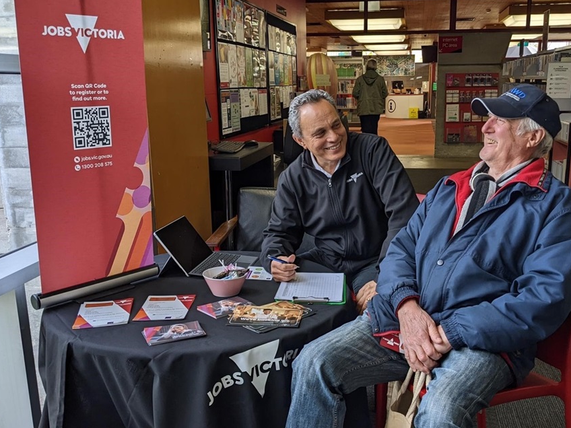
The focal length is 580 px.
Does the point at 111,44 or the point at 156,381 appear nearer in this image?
the point at 156,381

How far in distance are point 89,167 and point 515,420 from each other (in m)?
1.97

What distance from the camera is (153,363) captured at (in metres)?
1.52

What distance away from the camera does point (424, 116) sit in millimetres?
22432

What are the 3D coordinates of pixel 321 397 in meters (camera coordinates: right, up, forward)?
(0.10, -0.53, 1.67)

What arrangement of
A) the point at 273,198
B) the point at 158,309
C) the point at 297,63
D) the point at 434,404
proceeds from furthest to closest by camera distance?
the point at 297,63
the point at 273,198
the point at 158,309
the point at 434,404

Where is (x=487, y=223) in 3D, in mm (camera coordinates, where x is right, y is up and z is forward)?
(612, -27, 1739)

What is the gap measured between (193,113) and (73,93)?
1332 millimetres

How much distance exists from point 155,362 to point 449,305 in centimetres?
87

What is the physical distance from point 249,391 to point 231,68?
4437 mm

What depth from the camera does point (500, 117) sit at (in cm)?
183

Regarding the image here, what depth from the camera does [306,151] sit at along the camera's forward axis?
242 cm

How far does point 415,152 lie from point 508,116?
9.78 metres

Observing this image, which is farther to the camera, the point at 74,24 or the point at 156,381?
the point at 74,24

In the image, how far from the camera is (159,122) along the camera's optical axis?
2826 mm

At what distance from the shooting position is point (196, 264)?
2.24m

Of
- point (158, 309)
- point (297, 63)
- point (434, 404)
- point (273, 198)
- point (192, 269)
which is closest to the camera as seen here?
point (434, 404)

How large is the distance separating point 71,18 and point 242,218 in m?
1.40

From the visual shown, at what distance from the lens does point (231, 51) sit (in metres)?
5.61

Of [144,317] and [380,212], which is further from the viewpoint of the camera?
[380,212]

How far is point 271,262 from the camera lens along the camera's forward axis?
2.09 meters

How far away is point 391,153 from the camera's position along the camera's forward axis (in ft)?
7.66

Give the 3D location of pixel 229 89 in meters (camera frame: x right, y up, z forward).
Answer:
(-0.52, 1.17, 5.56)
